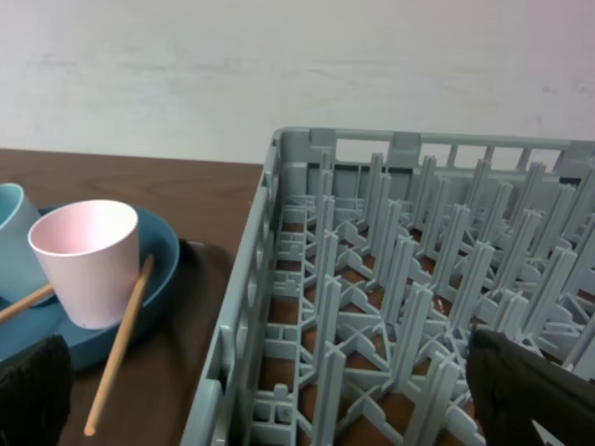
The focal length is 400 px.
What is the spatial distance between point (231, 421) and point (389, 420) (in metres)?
0.112

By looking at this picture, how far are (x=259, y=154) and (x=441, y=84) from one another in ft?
0.886

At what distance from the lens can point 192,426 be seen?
0.151m

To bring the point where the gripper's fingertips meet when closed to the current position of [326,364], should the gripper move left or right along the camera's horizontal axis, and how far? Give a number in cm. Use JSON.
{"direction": "right", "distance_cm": 2.3}

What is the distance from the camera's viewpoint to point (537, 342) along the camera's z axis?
0.321 m

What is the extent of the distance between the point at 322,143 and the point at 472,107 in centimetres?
24.2

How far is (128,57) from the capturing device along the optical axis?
0.553m

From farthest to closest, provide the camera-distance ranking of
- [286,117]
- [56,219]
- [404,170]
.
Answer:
1. [286,117]
2. [404,170]
3. [56,219]

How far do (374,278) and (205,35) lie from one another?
0.396 meters

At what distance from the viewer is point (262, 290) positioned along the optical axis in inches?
11.68

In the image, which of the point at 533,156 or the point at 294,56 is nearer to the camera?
the point at 533,156

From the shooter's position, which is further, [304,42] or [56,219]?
[304,42]

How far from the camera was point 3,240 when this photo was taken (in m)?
0.276

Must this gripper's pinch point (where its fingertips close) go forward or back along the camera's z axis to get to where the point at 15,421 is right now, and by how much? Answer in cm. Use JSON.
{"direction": "back", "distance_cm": 2.2}

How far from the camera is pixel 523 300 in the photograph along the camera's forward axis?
0.262 m

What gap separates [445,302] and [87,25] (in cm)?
57.2

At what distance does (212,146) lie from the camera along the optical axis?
0.615 metres

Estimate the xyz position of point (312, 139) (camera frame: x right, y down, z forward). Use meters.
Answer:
(0.017, -0.096, 0.463)

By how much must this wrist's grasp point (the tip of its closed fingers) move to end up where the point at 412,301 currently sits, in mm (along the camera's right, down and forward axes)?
(77, 13, 155)

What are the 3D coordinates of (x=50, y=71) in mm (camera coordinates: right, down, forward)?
(-371, -228, 566)

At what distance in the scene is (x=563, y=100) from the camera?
560 mm

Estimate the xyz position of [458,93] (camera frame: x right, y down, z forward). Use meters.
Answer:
(0.214, -0.174, 0.559)

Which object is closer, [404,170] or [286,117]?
[404,170]

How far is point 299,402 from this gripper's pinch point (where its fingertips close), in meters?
0.187

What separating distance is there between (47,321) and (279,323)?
0.625 ft

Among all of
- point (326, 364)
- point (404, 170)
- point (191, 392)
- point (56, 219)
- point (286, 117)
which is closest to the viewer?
point (326, 364)

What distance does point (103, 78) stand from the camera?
56.9cm
